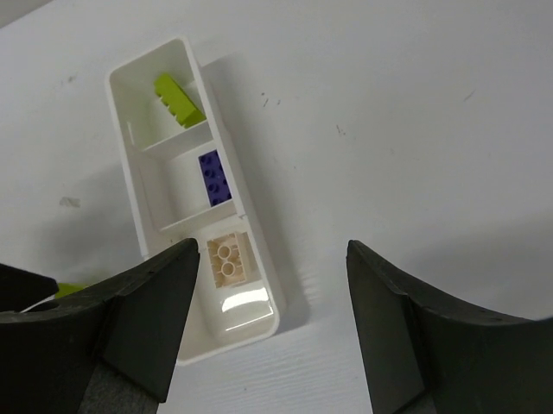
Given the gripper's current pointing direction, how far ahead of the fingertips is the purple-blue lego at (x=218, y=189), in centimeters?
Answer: The axial distance from the jaws to the purple-blue lego at (x=218, y=189) is 14.6 centimeters.
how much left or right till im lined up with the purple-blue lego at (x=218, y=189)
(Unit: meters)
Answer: Compared with the fingertips, the purple-blue lego at (x=218, y=189) sits off to the side by 0.060 meters to the left.
